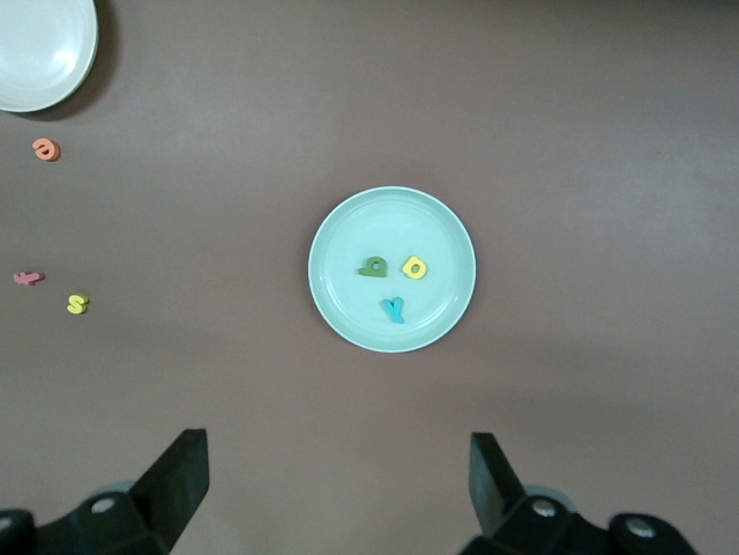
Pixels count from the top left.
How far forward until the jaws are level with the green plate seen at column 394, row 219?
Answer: The green plate seen at column 394, row 219 is 38.7 centimetres ahead.
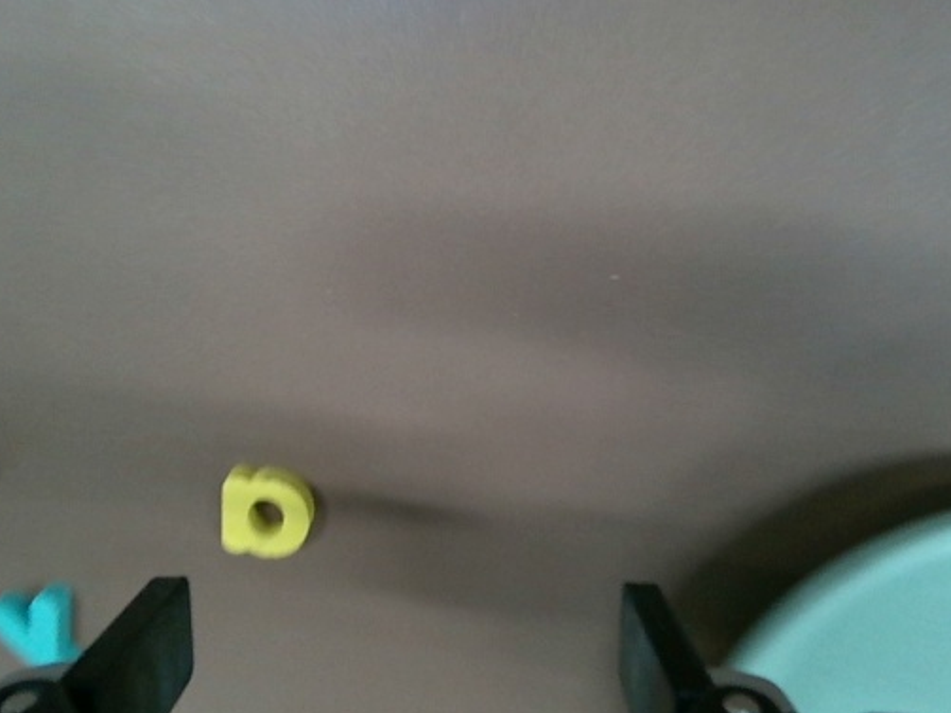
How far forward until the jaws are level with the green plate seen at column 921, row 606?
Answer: The green plate seen at column 921, row 606 is 3.7 centimetres ahead.
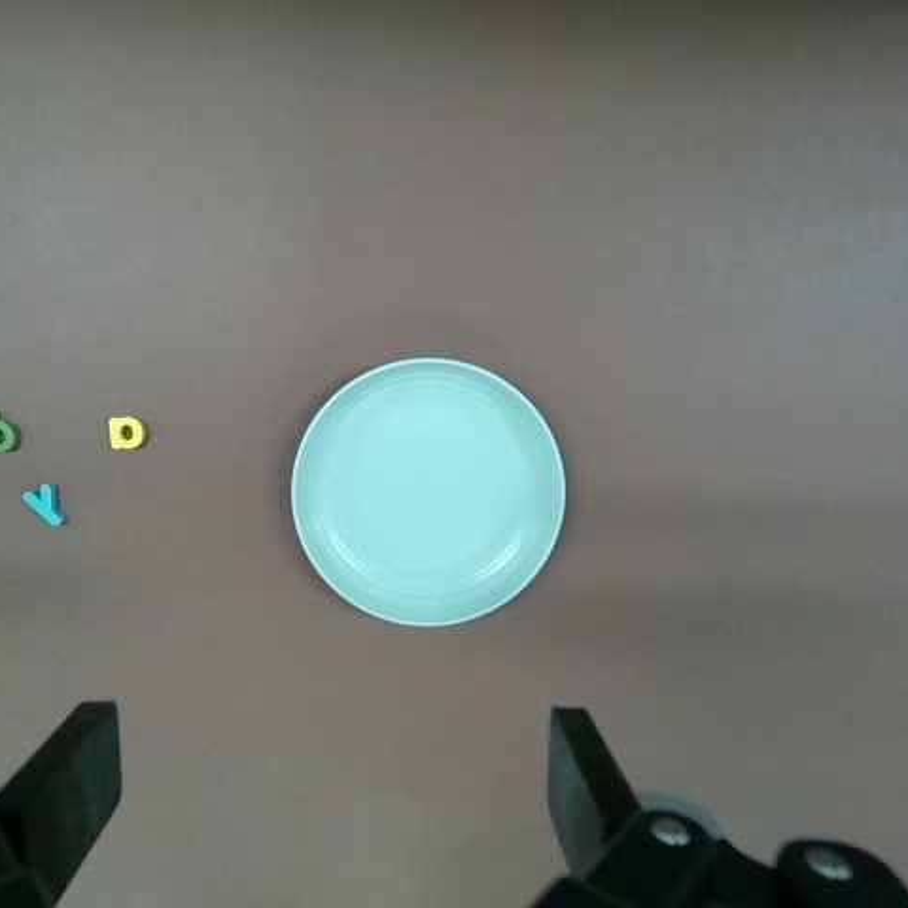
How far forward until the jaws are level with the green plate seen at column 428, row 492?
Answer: The green plate seen at column 428, row 492 is 38.8 centimetres ahead.
